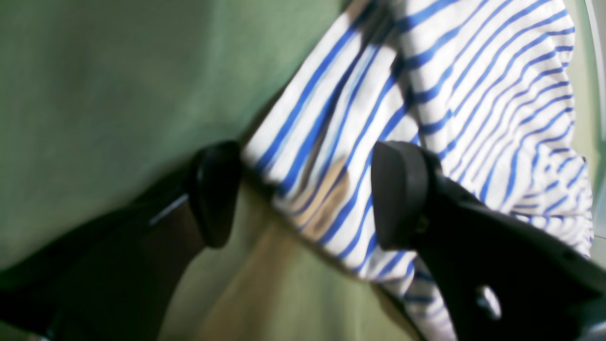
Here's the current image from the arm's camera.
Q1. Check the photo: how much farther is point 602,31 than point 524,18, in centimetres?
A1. 12 centimeters

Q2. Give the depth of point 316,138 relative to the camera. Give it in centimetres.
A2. 14 centimeters

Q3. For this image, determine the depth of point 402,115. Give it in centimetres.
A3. 16 centimeters

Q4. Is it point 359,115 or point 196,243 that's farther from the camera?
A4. Point 359,115

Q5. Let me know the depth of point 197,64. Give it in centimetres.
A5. 10 centimeters

